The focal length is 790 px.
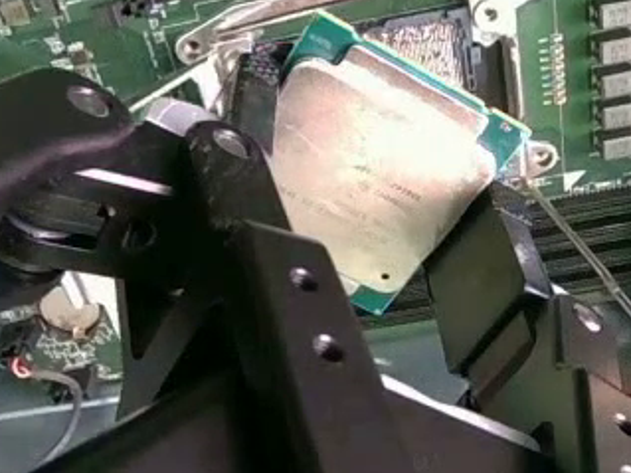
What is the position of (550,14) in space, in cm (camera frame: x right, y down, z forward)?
(6.5, -6.1, 21.2)

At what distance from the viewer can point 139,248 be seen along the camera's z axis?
0.112 m

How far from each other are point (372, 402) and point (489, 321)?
0.062m

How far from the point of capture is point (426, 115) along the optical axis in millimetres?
144

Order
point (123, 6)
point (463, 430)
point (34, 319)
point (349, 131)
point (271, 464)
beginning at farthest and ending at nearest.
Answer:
1. point (34, 319)
2. point (123, 6)
3. point (349, 131)
4. point (463, 430)
5. point (271, 464)

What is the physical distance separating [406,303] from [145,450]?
0.205 meters

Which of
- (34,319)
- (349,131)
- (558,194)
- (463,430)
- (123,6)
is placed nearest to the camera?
(463,430)

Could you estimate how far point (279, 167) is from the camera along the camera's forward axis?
0.145 meters

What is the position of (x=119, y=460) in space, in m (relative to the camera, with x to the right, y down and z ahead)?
(-0.017, 0.019, 0.067)

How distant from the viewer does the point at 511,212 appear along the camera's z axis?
148 mm

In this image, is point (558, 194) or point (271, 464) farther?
point (558, 194)

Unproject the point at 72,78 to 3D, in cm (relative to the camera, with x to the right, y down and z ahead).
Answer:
(-3.4, -2.2, 11.0)

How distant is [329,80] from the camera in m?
0.140

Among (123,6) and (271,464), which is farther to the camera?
(123,6)

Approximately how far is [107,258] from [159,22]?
0.403 feet

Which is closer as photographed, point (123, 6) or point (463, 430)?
point (463, 430)

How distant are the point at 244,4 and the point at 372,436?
6.31 inches

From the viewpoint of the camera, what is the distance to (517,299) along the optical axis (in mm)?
131

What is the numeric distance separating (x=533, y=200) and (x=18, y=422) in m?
0.198

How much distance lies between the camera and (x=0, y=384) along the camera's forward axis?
12.00 inches

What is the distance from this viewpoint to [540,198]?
0.243m

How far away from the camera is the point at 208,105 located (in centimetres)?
21.1

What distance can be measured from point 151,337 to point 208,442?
38 mm
